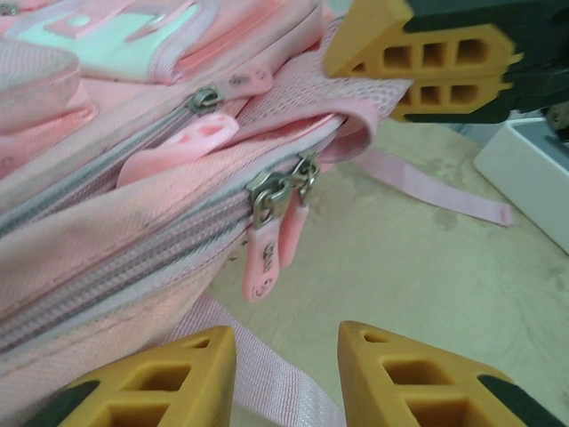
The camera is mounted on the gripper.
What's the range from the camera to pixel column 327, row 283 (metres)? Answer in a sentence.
It's about 0.245m away.
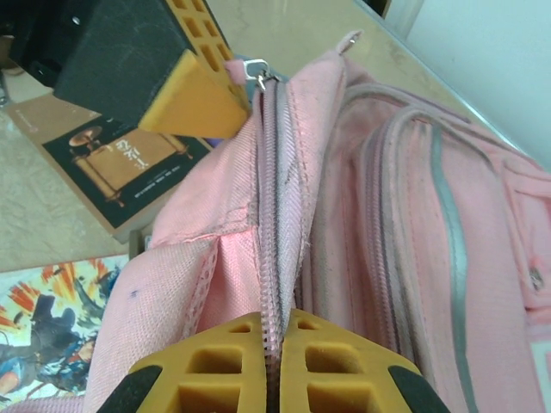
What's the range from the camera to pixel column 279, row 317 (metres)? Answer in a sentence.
It's about 0.080m away.
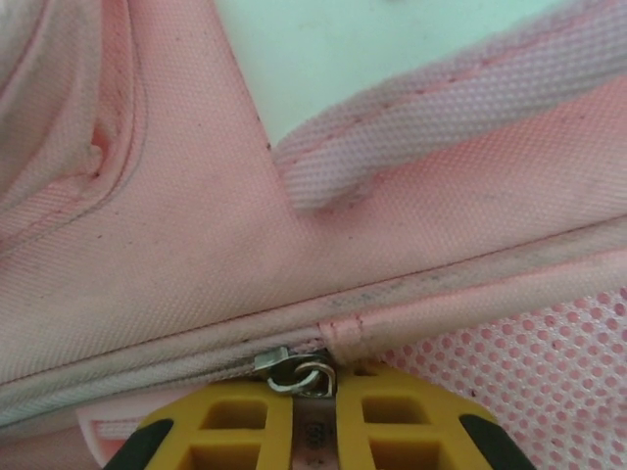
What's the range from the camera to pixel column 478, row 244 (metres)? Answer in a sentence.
It's about 0.066m away.
